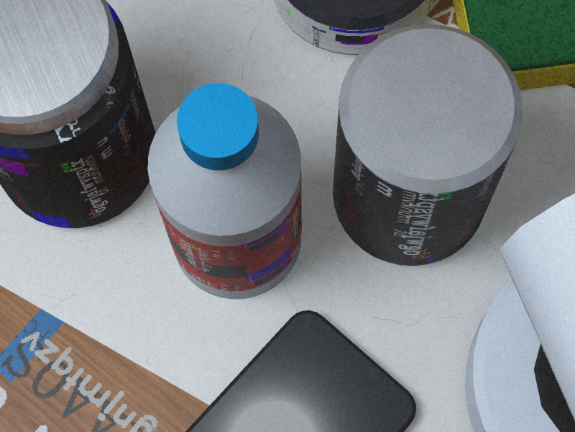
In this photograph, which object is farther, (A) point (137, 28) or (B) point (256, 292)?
(A) point (137, 28)

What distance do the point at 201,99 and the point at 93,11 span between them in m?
0.065

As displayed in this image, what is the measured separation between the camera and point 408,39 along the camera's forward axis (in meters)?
0.487

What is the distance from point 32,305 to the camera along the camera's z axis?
567 mm

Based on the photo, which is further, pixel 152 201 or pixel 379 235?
pixel 152 201

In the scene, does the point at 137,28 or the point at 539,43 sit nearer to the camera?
the point at 539,43

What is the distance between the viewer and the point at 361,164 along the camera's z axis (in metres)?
0.476

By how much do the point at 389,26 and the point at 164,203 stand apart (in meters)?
0.167

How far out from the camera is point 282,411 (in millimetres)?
541

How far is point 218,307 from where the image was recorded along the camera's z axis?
56.6 cm

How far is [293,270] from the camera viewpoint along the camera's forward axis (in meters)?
0.571

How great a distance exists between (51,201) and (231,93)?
13.1 cm

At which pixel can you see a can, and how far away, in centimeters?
(422, 142), 47.3 centimeters

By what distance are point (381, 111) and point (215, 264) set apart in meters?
0.099

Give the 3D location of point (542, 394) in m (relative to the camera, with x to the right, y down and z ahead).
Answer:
(0.108, 0.076, 0.509)

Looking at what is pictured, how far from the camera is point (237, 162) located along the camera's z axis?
1.468ft

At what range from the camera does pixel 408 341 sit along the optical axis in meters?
0.559

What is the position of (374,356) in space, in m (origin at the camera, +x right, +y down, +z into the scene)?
(0.040, 0.065, 0.557)
